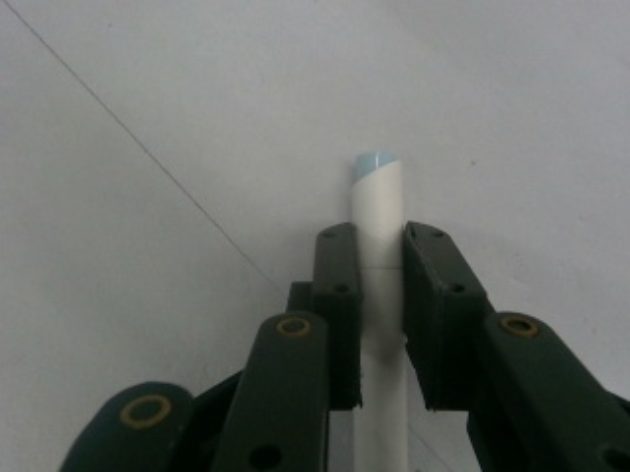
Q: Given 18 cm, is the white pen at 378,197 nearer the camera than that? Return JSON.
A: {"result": true}
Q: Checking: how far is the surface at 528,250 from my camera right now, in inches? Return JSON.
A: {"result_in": 4.2}
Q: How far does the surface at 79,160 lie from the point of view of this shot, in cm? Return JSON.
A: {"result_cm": 11.8}
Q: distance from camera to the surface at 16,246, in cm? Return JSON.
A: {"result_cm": 11.8}
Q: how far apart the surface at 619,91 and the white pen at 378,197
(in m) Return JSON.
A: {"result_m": 0.075}
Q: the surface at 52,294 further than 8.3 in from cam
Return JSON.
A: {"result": false}
